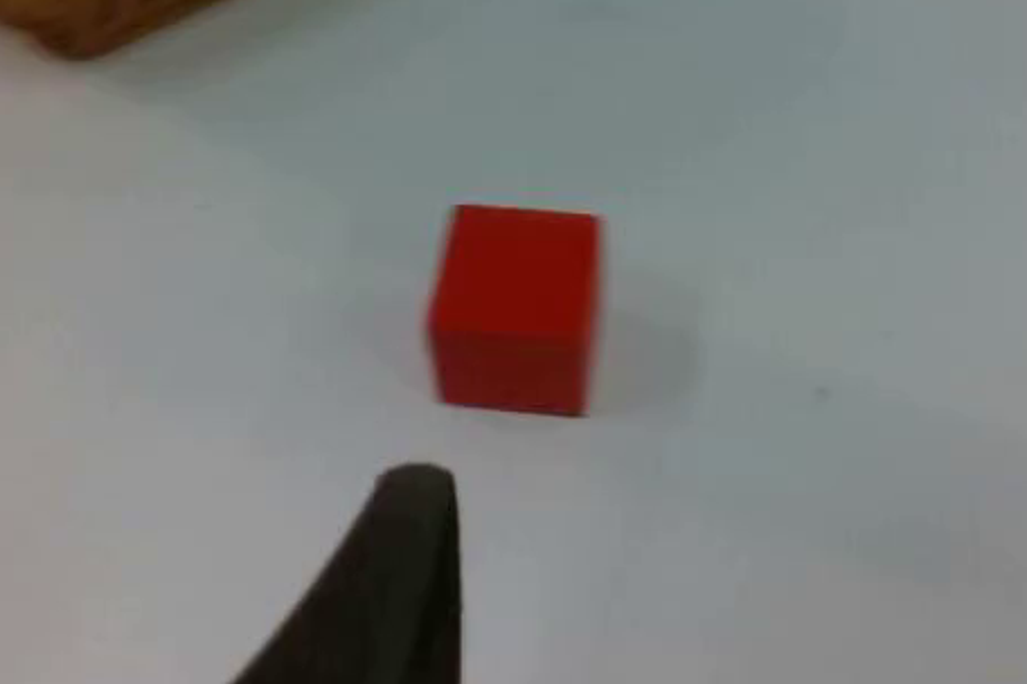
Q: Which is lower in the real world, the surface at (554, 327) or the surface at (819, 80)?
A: The surface at (819, 80).
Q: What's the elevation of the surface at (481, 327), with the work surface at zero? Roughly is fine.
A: 50 millimetres.
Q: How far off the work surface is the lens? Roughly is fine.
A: 390 millimetres.
